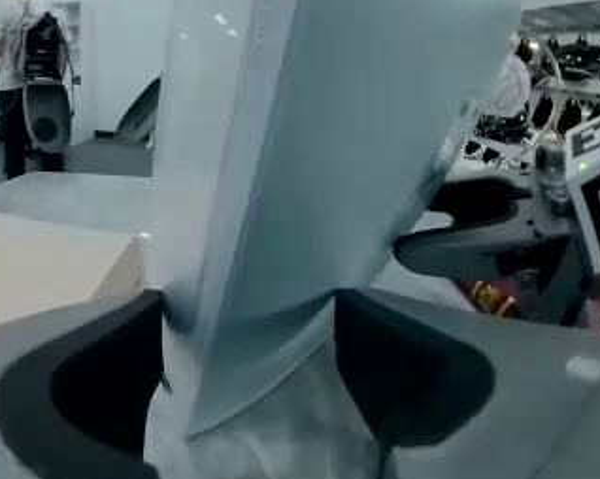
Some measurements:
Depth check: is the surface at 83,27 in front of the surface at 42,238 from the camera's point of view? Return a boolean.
false
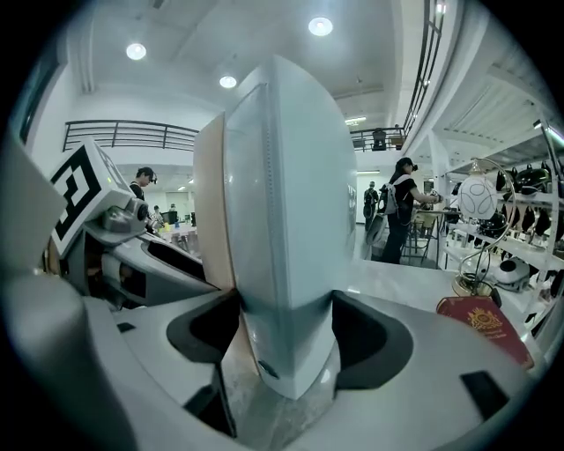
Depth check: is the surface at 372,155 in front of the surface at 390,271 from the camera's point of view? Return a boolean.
false
